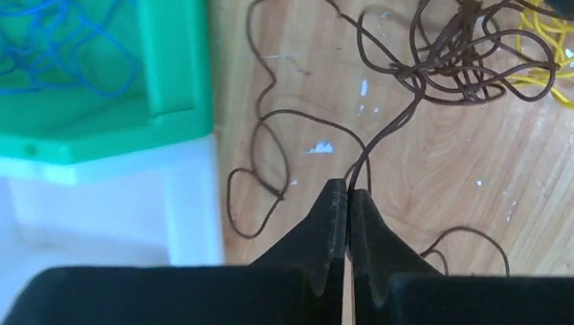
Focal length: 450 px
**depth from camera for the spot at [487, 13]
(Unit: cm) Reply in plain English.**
The depth is 19.2 cm.

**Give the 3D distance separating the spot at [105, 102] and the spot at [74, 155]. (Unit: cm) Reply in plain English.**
Roughly 5.4 cm.

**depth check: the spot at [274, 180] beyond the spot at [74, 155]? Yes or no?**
yes

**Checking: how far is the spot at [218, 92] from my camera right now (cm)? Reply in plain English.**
Approximately 25.8 cm.

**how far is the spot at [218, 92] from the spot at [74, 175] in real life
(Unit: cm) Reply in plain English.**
~8.5 cm

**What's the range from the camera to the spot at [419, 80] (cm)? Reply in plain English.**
I'd estimate 21.7 cm.

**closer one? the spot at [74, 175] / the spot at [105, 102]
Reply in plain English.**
It looks like the spot at [74, 175] is nearer.

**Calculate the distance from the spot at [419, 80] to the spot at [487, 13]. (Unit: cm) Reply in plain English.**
Roughly 4.5 cm in a straight line.

